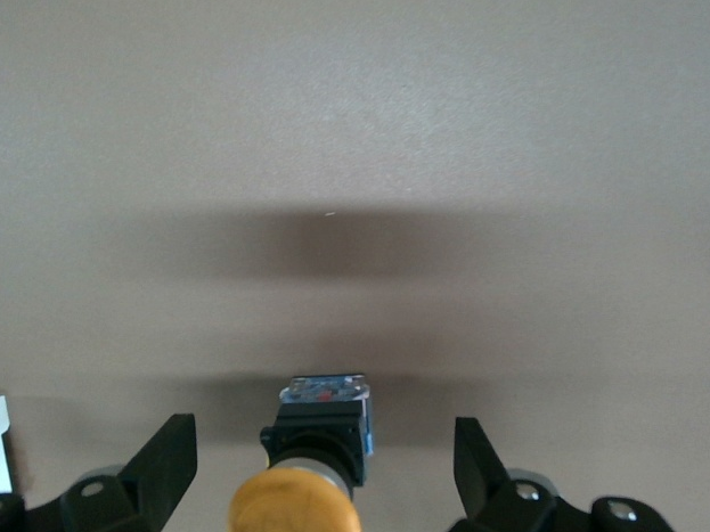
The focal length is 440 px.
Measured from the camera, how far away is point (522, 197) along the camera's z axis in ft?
0.588

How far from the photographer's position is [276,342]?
19.3 centimetres

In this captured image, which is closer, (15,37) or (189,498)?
(15,37)

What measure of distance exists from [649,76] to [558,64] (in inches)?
1.40

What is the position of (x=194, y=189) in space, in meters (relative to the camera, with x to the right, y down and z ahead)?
(-0.067, -0.032, 0.183)

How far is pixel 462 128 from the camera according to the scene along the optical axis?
176 millimetres

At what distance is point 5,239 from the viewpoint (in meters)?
0.190

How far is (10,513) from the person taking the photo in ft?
0.321

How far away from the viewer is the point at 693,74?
169mm

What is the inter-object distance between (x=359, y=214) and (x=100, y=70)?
0.390ft

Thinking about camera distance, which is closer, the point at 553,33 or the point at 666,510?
the point at 553,33

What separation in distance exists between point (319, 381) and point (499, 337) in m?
0.080

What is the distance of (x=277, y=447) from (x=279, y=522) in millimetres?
34

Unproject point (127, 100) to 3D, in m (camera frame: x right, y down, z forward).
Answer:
(-0.092, -0.067, 0.178)

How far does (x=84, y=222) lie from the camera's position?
187mm

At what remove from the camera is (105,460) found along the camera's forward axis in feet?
0.676

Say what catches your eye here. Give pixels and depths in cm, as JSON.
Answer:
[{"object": "yellow button", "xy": [298, 502], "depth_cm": 11.7}]
